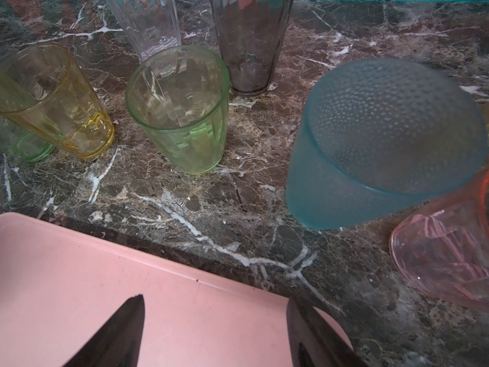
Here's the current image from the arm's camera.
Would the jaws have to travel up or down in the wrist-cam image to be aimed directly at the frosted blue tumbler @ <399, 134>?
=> up
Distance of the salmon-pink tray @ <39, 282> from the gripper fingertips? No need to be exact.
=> approximately 8 inches
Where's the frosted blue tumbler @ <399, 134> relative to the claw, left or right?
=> right
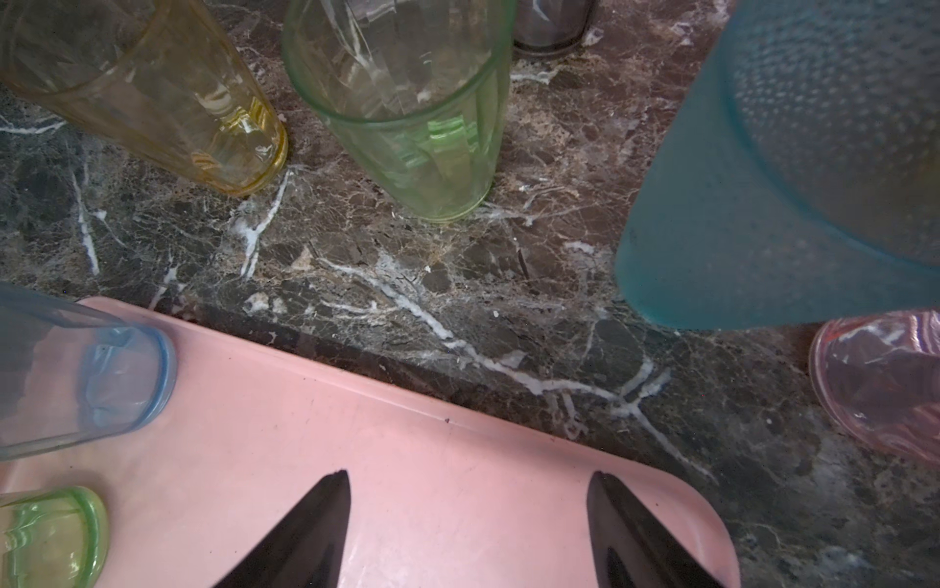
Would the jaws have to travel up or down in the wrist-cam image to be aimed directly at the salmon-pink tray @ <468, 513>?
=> down
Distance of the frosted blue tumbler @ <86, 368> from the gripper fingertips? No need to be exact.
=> approximately 7 inches
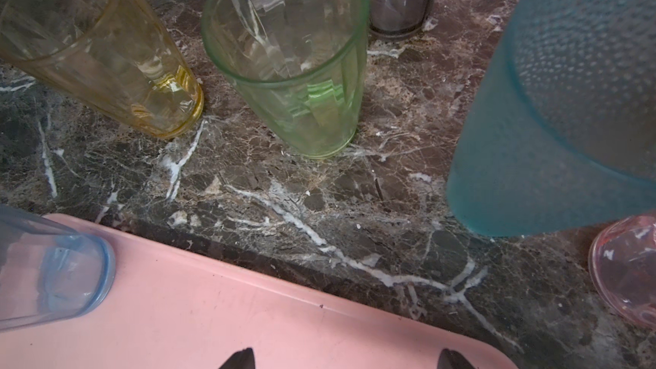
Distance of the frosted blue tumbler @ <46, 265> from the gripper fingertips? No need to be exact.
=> approximately 8 inches
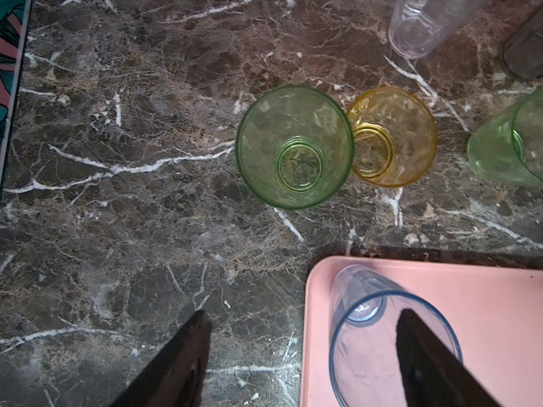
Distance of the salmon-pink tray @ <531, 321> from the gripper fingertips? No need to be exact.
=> approximately 14 inches
